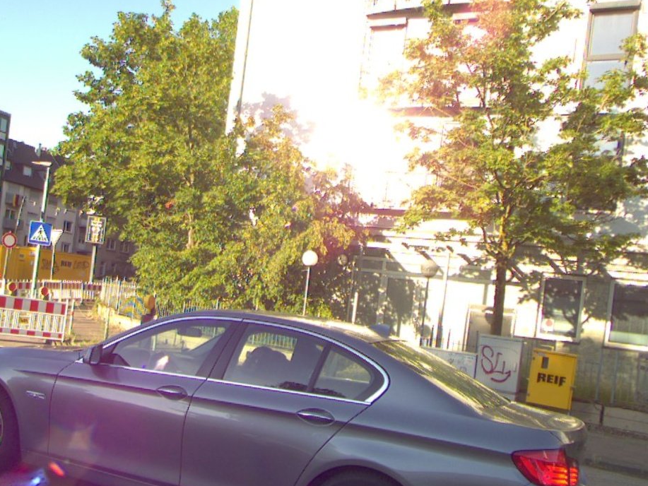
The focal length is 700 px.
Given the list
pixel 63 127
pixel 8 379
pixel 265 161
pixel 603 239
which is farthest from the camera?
pixel 63 127

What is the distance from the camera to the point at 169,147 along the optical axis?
20.0m

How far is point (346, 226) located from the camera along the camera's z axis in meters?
20.3

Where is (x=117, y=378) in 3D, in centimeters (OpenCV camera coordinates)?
(-139, 88, 451)

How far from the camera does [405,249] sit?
1838cm

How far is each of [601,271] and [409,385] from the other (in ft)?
52.8

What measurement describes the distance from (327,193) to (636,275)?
25.5 ft

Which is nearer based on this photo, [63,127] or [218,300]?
[218,300]

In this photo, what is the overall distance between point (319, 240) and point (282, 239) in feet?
8.50

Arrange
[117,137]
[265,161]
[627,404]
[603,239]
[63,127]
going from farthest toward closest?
[63,127] → [117,137] → [265,161] → [603,239] → [627,404]

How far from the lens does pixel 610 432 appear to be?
1311 centimetres

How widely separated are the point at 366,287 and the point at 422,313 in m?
1.77

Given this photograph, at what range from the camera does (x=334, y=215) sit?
19623 mm

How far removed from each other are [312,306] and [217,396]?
13680 millimetres

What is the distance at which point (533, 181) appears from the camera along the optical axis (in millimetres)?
14243

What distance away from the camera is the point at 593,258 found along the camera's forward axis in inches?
741

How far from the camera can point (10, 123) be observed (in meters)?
75.7

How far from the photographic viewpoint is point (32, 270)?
47378 millimetres

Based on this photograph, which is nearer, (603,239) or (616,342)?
(603,239)

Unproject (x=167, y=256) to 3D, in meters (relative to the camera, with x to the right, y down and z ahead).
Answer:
(-4.18, 0.32, 18.30)

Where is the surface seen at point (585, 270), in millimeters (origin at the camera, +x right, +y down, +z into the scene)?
(6469, 717, 18882)

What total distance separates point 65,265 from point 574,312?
40.2 metres

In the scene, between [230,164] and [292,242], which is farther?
[230,164]
